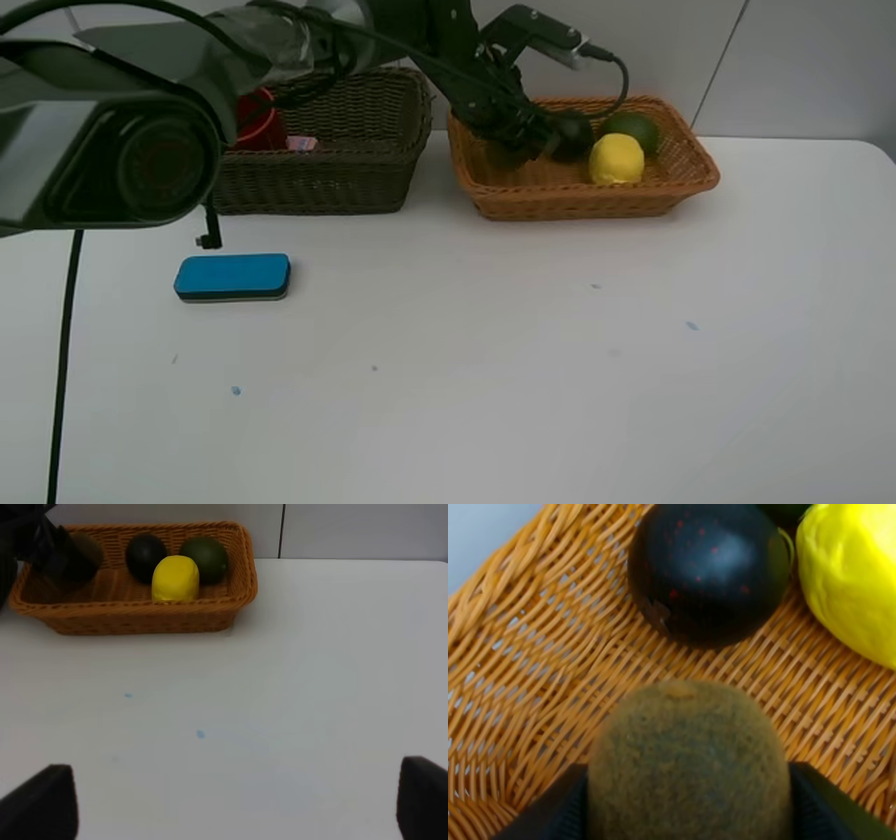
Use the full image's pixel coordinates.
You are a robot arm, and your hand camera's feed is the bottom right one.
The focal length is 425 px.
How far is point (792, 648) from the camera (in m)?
0.189
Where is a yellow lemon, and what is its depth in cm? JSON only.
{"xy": [853, 582], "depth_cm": 15.0}
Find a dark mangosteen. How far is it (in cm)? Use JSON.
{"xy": [707, 570], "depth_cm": 14.2}
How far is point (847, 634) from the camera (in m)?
0.168
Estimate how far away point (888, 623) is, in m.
0.149
